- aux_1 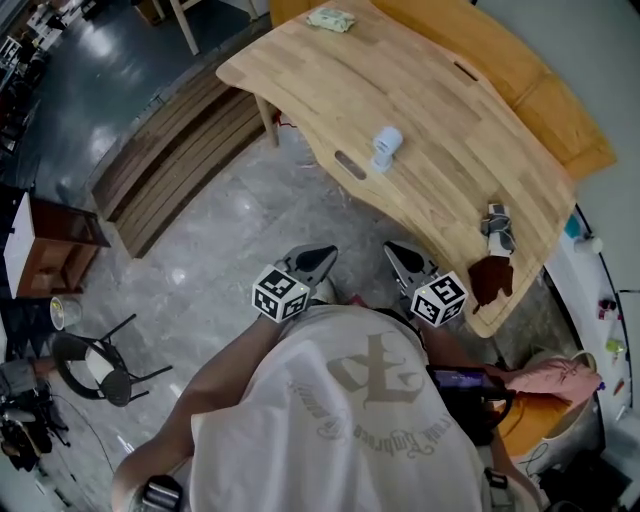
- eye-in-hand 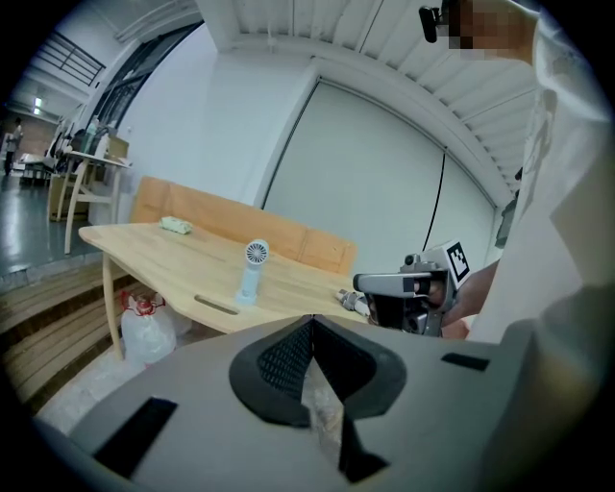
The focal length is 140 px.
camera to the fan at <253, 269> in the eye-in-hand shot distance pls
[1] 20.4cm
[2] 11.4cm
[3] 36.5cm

[3]

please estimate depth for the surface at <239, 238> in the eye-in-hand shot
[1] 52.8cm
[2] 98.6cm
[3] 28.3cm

[2]

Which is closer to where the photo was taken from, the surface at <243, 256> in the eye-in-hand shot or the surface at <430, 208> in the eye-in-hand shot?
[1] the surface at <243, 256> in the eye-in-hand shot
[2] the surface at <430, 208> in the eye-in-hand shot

[1]

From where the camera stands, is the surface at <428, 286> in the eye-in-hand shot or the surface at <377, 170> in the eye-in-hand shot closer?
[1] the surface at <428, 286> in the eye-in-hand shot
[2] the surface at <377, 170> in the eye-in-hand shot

[1]

